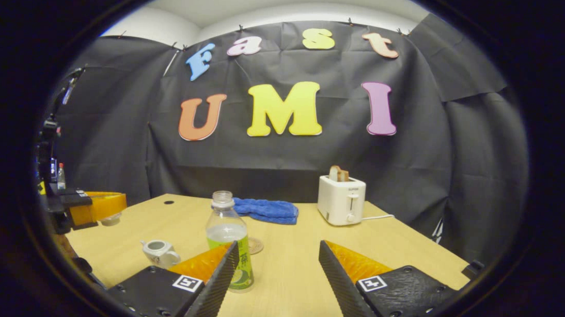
If you measured straight from the spot at pixel <242, 80> to the spot at pixel <260, 48> with a ruler, what would you get?
=> Around 32.0 cm, point to point.
Say whether the spot at pixel <260, 48> is located less than 50 cm from the camera that shot this.
=> No
Which is the closer of the two, the spot at pixel <306, 156> or the spot at pixel <263, 274>?
=> The spot at pixel <263, 274> is closer.
Which is the more distant of the spot at pixel <224, 260> and the spot at pixel <297, 155>?
=> The spot at pixel <297, 155>, by depth.
